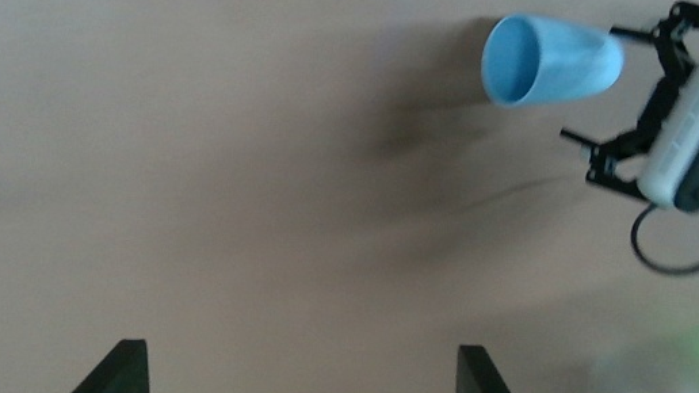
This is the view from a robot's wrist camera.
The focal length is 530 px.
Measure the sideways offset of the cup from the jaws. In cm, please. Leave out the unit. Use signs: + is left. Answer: -17.1
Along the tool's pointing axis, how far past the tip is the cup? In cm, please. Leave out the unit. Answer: 25.9
